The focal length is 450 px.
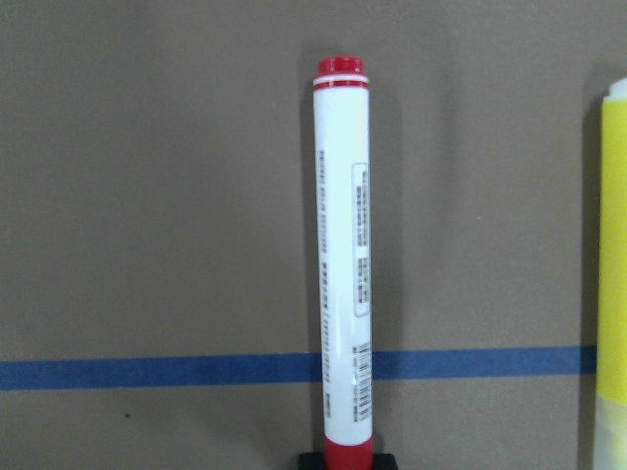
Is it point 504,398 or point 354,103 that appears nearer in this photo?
point 354,103

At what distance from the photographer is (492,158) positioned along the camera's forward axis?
0.141 m

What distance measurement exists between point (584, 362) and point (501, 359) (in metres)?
0.028

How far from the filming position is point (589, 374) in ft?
0.500

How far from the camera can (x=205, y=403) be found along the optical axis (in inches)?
6.01

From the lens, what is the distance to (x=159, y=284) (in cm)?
14.7

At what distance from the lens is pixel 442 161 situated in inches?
5.57

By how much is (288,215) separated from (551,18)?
99 mm

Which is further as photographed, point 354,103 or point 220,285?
point 220,285

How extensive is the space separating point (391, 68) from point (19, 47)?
4.40 inches

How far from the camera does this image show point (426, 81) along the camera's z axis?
138mm

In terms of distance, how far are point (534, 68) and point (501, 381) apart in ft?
0.331

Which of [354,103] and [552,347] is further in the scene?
[552,347]

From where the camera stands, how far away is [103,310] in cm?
14.8

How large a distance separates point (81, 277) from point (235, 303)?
0.050 m

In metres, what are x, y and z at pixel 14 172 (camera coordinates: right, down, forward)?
(-0.093, -0.020, 0.141)

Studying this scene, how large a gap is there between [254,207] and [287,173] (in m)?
0.015

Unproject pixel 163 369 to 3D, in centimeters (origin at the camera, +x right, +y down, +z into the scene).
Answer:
(-5.0, 4.4, 15.1)

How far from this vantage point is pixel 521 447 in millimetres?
156

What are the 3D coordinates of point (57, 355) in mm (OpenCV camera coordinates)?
(-85, 39, 150)

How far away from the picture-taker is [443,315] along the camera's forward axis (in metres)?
0.149
